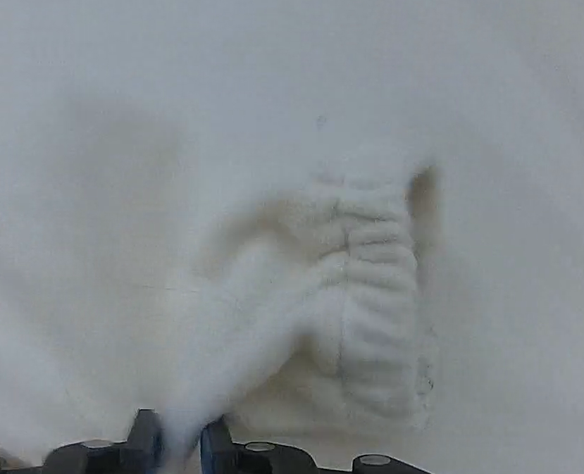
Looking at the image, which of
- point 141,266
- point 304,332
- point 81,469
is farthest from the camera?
point 141,266

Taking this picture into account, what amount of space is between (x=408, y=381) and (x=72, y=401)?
4.19 inches

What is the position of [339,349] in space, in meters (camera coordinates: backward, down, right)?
(-0.130, 0.028, 0.012)

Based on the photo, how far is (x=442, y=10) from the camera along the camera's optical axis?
0.22 meters

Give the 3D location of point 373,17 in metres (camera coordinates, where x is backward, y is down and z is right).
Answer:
(-0.220, -0.097, 0.039)

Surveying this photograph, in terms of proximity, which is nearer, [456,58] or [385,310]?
[385,310]

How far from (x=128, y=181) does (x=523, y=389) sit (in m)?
0.17

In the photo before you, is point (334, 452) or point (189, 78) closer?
point (334, 452)

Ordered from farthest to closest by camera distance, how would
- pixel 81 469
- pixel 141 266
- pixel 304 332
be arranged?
pixel 141 266 → pixel 304 332 → pixel 81 469

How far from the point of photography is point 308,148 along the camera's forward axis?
0.658 feet

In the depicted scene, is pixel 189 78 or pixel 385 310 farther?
pixel 189 78

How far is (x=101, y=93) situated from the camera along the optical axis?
0.21 metres

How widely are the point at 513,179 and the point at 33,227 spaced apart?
192mm

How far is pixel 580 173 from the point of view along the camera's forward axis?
195mm

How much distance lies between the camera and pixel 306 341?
13.2 cm

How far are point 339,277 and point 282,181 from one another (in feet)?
0.23

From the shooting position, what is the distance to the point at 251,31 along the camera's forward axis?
220 mm

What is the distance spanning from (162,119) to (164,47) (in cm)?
3.9

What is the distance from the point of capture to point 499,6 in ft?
0.72

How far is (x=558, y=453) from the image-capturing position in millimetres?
164

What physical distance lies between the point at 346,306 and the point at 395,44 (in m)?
0.13

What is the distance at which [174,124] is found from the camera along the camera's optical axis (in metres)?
0.21

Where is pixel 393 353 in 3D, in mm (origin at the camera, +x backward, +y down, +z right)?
(-131, 29, 26)
